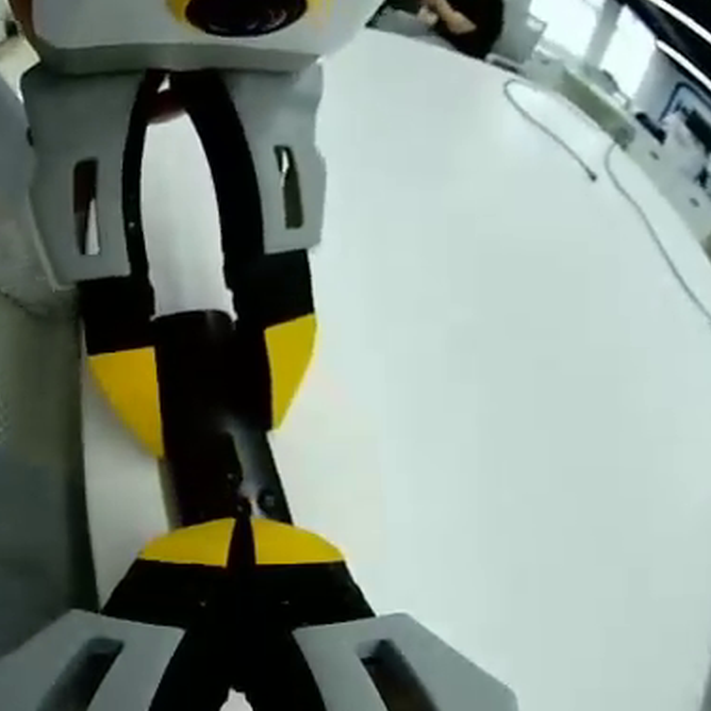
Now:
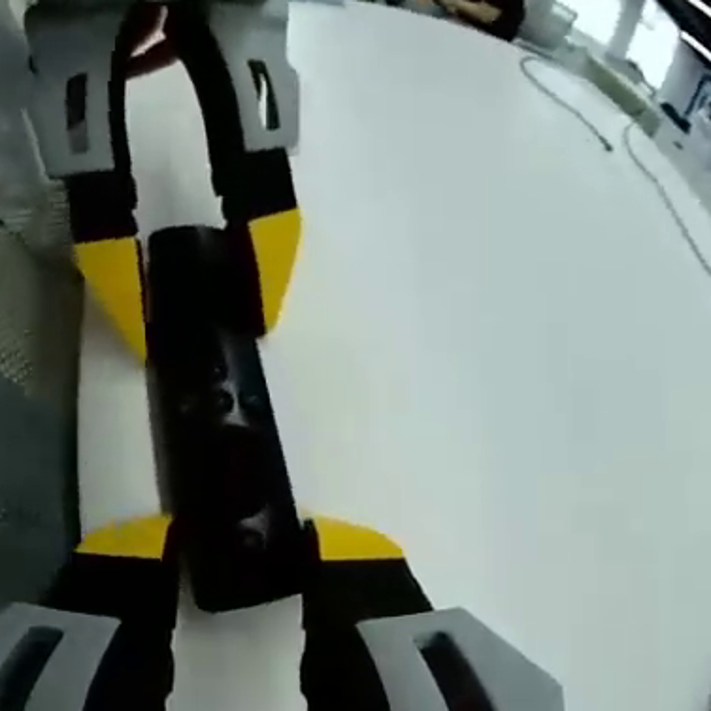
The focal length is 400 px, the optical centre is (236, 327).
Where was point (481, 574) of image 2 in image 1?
[478, 618]
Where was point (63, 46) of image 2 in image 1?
[68, 120]
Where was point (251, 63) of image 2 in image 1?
[277, 149]
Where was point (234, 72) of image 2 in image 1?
[258, 158]
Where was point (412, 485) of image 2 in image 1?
[415, 549]
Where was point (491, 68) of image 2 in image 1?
[474, 95]
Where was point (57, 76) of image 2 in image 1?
[62, 158]
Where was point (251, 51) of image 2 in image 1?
[278, 135]
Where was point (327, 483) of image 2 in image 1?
hidden
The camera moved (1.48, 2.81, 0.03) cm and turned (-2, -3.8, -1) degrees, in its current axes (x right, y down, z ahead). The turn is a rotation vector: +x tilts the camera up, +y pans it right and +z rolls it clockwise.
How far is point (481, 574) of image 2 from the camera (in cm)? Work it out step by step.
Same point in image 1: (478, 618)
Lens distortion: too large to triangulate
Depth by eye ≈ 10.9 cm
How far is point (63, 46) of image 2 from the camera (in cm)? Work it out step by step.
Same point in image 1: (68, 120)
Lens distortion: too large to triangulate
Depth by eye ≈ 9.3 cm
